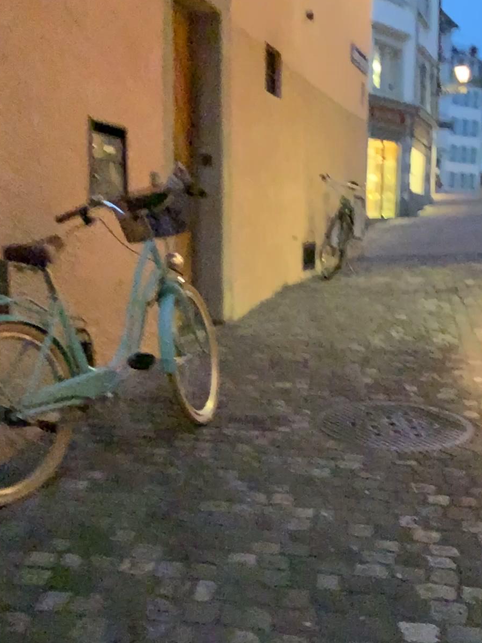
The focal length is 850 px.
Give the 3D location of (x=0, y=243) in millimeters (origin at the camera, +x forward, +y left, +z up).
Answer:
(3368, 949, 305)

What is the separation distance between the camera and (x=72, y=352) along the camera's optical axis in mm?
3157

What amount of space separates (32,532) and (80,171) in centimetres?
200

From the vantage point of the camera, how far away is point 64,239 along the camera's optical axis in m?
3.89

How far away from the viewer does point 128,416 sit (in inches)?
144

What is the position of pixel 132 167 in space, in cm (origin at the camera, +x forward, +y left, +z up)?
(469, 59, 84)

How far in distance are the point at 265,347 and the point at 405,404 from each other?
3.88 ft

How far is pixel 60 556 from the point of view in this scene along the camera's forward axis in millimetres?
2466

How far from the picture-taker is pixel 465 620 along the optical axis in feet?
7.05

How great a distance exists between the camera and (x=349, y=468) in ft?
10.3

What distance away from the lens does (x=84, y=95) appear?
4080 millimetres

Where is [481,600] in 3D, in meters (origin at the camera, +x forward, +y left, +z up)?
(2.24, -0.65, -0.76)

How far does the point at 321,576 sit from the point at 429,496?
0.71 meters

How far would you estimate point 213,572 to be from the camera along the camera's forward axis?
2.37 metres

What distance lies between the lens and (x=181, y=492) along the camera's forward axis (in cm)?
291
